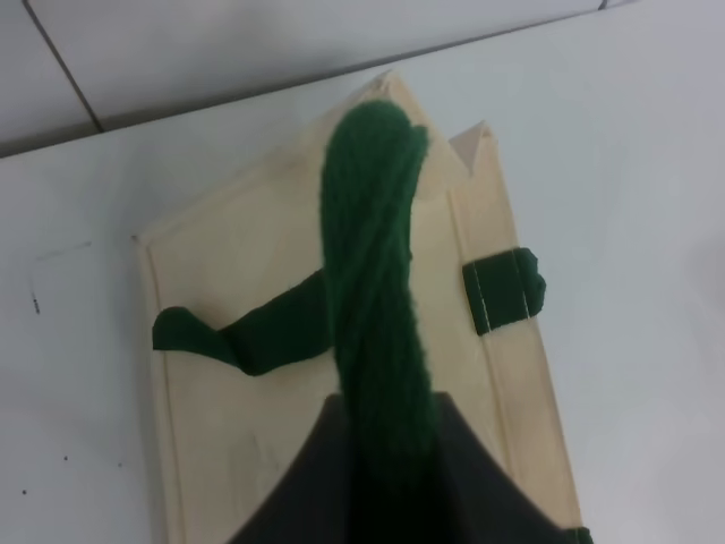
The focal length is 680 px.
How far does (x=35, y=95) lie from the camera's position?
0.478m

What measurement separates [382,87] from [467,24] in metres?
0.090

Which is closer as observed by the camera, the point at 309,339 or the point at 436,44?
the point at 309,339

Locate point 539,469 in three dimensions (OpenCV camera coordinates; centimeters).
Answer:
(11.1, 12.6, 45.1)

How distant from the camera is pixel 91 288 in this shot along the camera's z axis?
0.466 metres

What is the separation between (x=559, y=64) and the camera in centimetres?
54.0

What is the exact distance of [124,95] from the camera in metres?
0.506

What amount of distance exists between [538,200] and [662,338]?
13.1cm

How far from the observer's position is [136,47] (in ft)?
1.511

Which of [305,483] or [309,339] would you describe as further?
[309,339]

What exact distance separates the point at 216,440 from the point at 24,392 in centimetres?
13.0

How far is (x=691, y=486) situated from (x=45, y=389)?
0.433 meters

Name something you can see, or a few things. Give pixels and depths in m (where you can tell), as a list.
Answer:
- bag (239, 251): 0.461 m
- handle (374, 285)

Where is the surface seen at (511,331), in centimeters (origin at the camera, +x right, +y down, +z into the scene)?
(9.6, 3.7, 46.1)

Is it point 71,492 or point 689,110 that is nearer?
point 71,492

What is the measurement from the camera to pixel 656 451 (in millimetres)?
472

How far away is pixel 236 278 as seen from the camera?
45.4 centimetres

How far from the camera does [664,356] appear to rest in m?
0.490
